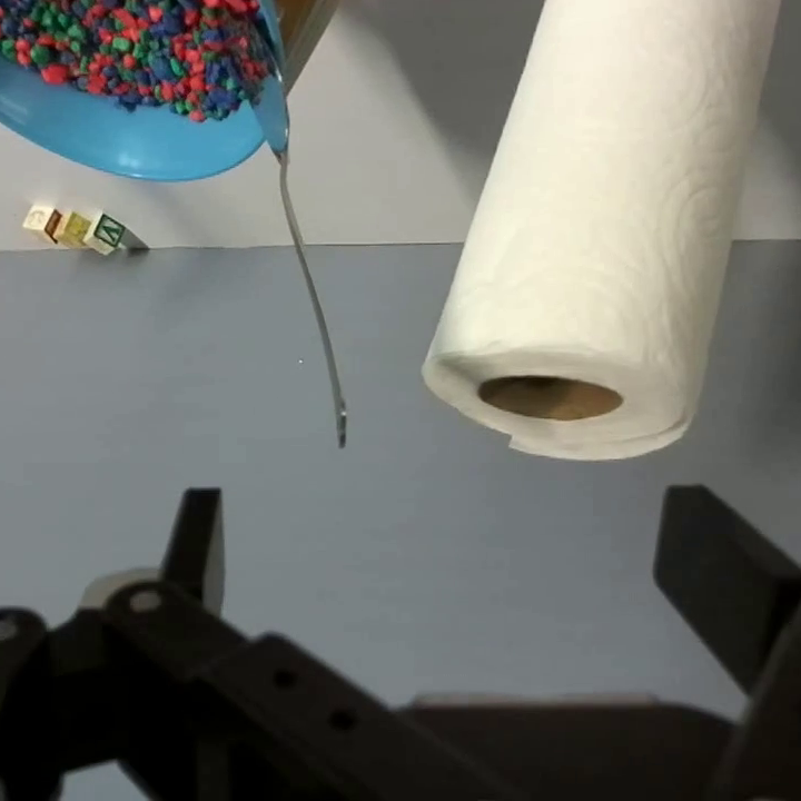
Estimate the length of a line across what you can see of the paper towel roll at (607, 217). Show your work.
Real span ≈ 8.4 cm
Opposite edges: (483, 192), (731, 243)
Span in pixels = √((731 − 483)² + (243 − 192)²) = 253 px
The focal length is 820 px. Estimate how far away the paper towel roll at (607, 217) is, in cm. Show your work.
Depth = focal length × real span / span in pixels = 820 × 8.4 / 253 = 27.2 cm
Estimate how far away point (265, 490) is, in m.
0.736
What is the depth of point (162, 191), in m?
0.814
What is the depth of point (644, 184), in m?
0.261
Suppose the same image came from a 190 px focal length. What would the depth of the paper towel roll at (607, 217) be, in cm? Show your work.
Depth = focal length × real span / span in pixels = 190 × 8.4 / 253 = 6.3 cm
